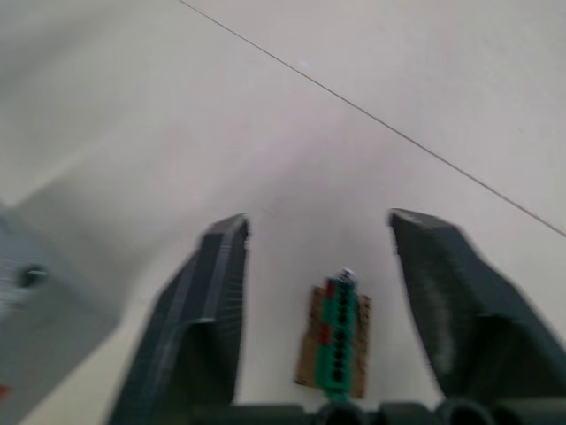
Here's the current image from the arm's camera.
(1) Determine the distance from the small green connector at (x=336, y=342) to the spot at pixel (x=347, y=283).
Solution: 2.7 centimetres
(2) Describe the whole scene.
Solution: Two dark gripper fingers reach in from the bottom of the view, with a small green and red part on a brown piece between them. The surface behind is off-white and crossed by a thin dark diagonal line. At the left edge there is a blurry grey object with a dark round spot and a bit of red.
(3) Quick one: the spot at pixel (x=347, y=283) or the spot at pixel (x=215, y=258), which is farther out from the camera?
Solution: The spot at pixel (x=347, y=283)
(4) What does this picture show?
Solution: It shows a close view of a pale surface with a black two-fingered gripper around a small green part with red patches and a row of dark holes.
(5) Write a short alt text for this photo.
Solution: A small green part on a brown backing sits between two black gripper fingers above a pale surface.
